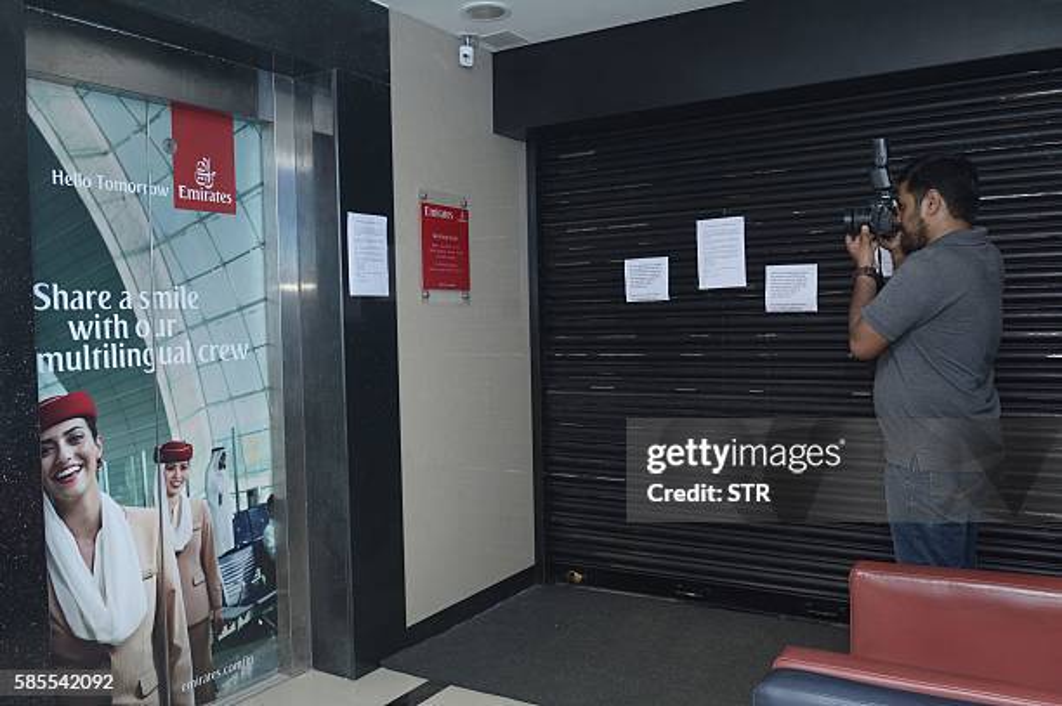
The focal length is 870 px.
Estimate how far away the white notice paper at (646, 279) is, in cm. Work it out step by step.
Endpoints: (646, 257), (646, 302)
Actual size: about 20.3 cm
Size in pixels = 302 - 257 = 45 px
Depth = focal length * actual size / size in pixels = 870 * 20.3 / 45 = 392.5 cm
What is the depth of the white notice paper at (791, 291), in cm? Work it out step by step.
Endpoints: (764, 288), (818, 288)
Actual size: about 22.3 cm
Size in pixels = 818 - 764 = 54 px
Depth = focal length * actual size / size in pixels = 870 * 22.3 / 54 = 359.3 cm
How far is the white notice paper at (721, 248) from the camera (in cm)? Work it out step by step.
Endpoints: (722, 217), (722, 289)
Actual size: about 31.2 cm
Size in pixels = 289 - 217 = 72 px
Depth = focal length * actual size / size in pixels = 870 * 31.2 / 72 = 377.0 cm
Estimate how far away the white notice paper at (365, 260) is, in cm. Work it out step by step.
Endpoints: (366, 213), (369, 297)
Actual size: about 30.8 cm
Size in pixels = sqrt((369 - 366)^2 + (297 - 213)^2) = 84 px
Depth = focal length * actual size / size in pixels = 870 * 30.8 / 84 = 319.0 cm
